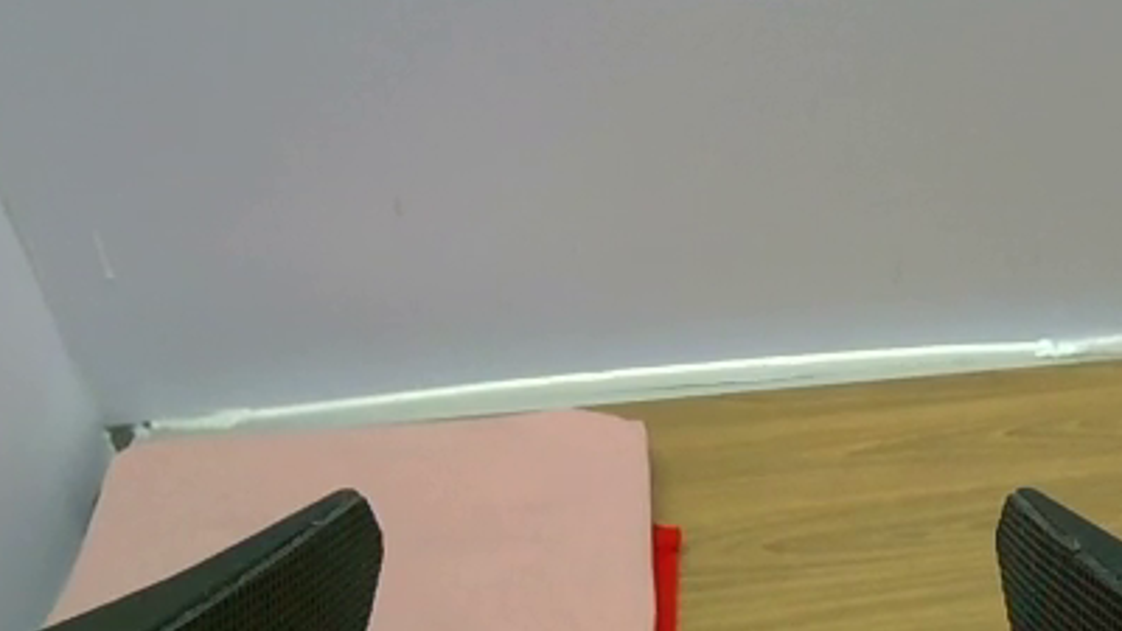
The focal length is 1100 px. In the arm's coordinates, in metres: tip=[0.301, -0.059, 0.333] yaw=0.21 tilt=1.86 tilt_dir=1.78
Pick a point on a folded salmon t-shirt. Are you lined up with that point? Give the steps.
Folded salmon t-shirt: at (455, 565)
Spot straight below the gripper: below the picture
Gap right in the picture ≈ -0.128 m
Gap up in the picture ≈ 0.275 m
Picture right, in the arm's axes = (cos(yaw), sin(yaw)) = (cos(0.21), sin(0.21)) = (0.978, 0.208)
Picture up, in the arm's axes = (-sin(yaw), cos(yaw)) = (-0.208, 0.978)
Move = gap right × picture right + gap up × picture up = -0.128 × (0.978, 0.208) + 0.275 × (-0.208, 0.978) = (-0.182, 0.242) m
Goal = tip + move = (0.301, -0.059) + (-0.182, 0.242) = (0.119, 0.183) m
Length of the move = √((-0.182)² + 0.242²) = 0.303 m
Lined up (within 0.02 m)? 0.303 ≥ 0.02, so no
